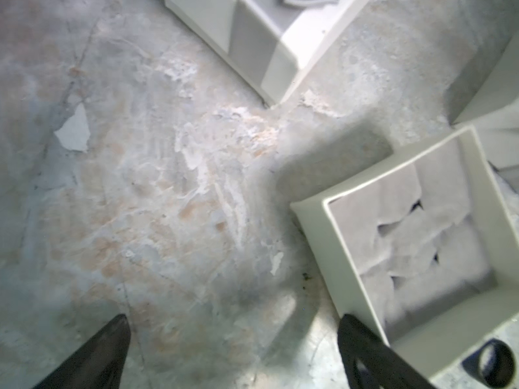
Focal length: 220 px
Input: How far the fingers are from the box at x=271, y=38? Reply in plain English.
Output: Around 0.105 meters to the box at x=271, y=38.
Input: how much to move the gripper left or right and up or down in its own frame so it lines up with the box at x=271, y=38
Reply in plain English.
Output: Move 0.013 meters right and 0.100 meters up.
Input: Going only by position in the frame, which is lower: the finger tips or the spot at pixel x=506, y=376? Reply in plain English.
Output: In the frame, the spot at pixel x=506, y=376 appears lower than the finger tips.
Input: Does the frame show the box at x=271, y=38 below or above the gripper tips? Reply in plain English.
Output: In the frame, the box at x=271, y=38 is above the gripper tips.
